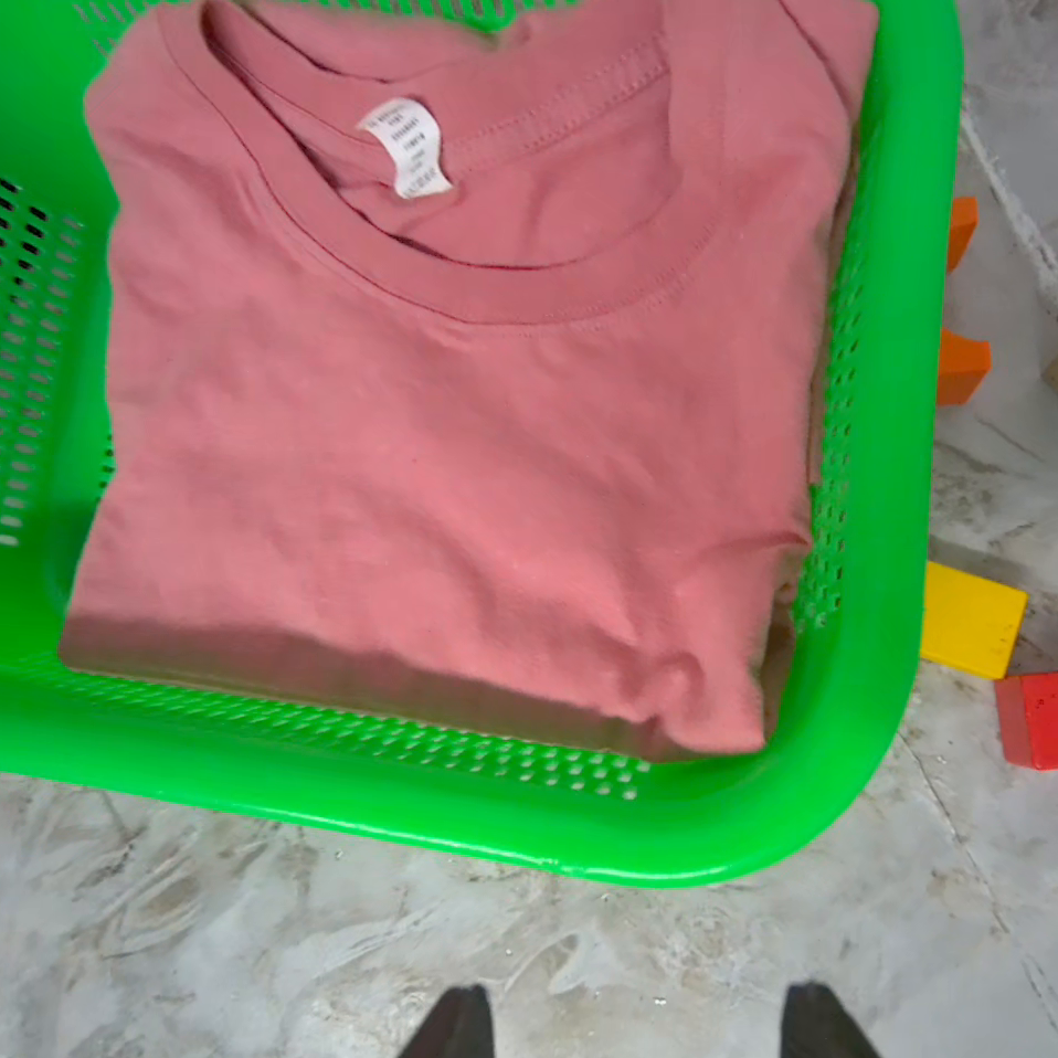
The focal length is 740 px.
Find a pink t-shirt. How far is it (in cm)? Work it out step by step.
Pixel: (459, 492)
Opposite edges: (398, 715), (484, 35)
Span in pixels = sqrt((484 - 398)^2 + (715 - 35)^2) = 685 px
Real span ≈ 21.1 cm
Depth = focal length * real span / span in pixels = 740 * 21.1 / 685 = 22.8 cm
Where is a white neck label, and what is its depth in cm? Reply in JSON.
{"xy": [401, 124], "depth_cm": 24.6}
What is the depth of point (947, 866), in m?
0.260
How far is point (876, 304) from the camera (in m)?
0.188
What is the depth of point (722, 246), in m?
0.228
